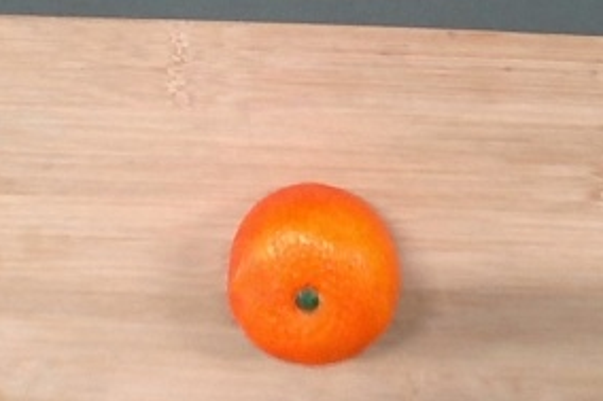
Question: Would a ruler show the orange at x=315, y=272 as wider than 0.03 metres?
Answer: yes

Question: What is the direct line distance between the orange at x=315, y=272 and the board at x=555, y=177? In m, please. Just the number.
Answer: 0.116

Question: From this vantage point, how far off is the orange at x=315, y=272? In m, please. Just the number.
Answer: 0.301

